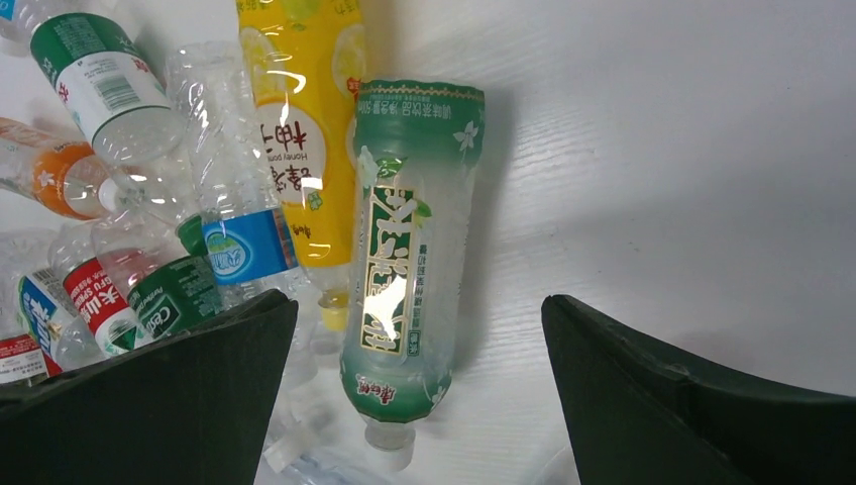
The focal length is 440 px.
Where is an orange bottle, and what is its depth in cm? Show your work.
Location: (51, 167)
Endpoints: (44, 206), (65, 141)
Apparent span = √((65 − 44)² + (206 − 141)²) = 68 px
Actual span ≈ 5.4 cm
Distance from the camera = focal length × actual span / apparent span = 440 × 5.4 / 68 = 34.9 cm
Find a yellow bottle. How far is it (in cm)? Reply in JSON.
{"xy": [301, 34], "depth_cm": 20.9}
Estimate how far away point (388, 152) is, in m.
0.197
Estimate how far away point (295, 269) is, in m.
0.274
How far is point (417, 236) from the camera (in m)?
0.206
